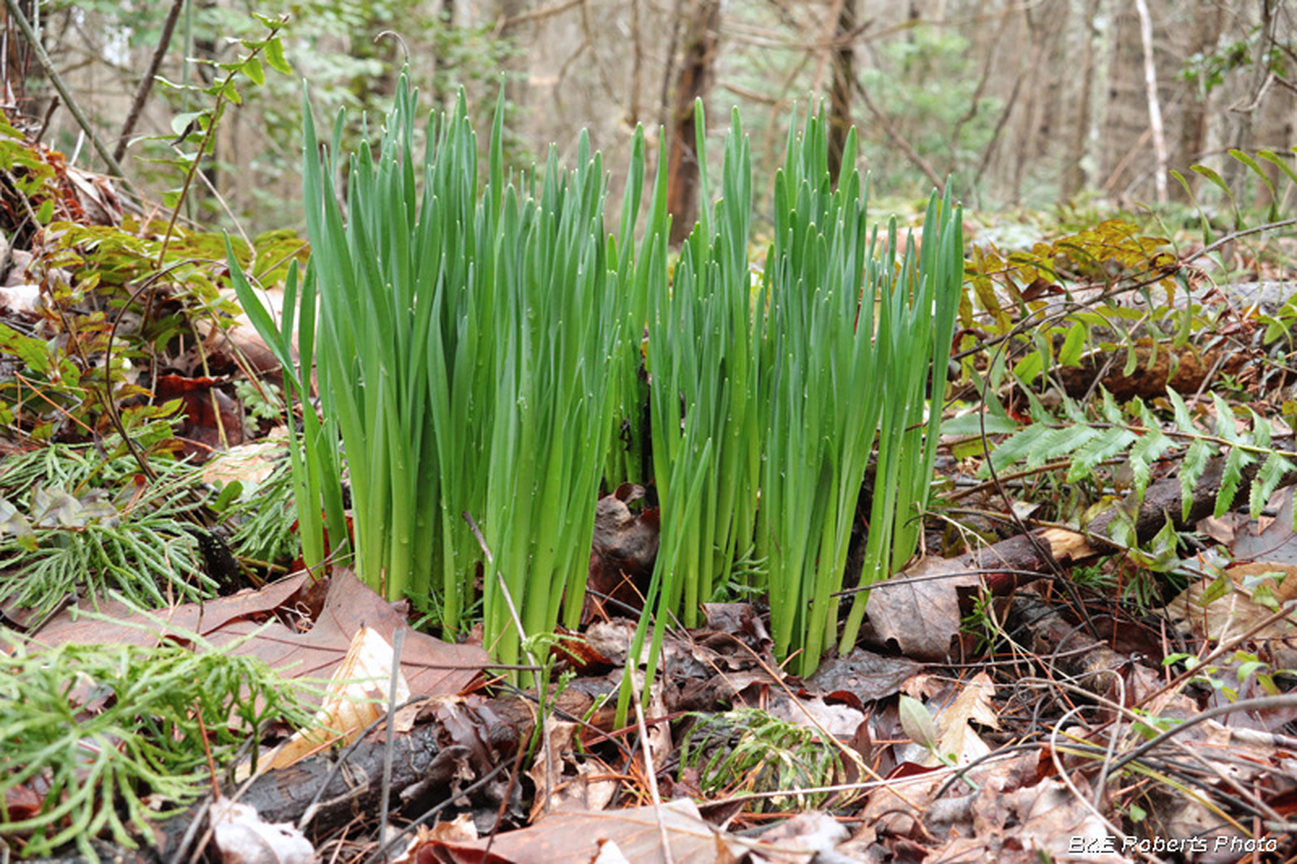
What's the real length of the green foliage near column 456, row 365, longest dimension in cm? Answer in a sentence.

Physically, the green foliage near column 456, row 365 is about 22.2 cm in length.

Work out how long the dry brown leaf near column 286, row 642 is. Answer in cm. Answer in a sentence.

The length of the dry brown leaf near column 286, row 642 is about 16.4 cm.

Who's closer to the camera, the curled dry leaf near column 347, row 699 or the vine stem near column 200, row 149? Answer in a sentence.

Depth-wise, of the curled dry leaf near column 347, row 699 and the vine stem near column 200, row 149, the nearer is the curled dry leaf.

